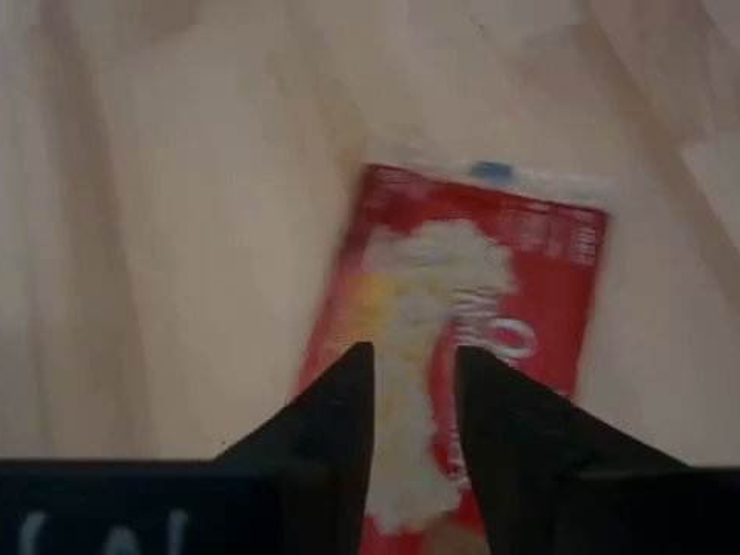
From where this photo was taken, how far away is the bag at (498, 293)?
20.4 centimeters
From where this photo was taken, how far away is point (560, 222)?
21.0 centimeters
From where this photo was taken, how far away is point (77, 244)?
24.1 centimeters
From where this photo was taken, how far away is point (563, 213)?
21.2 centimeters
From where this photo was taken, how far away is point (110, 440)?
21.0 centimeters
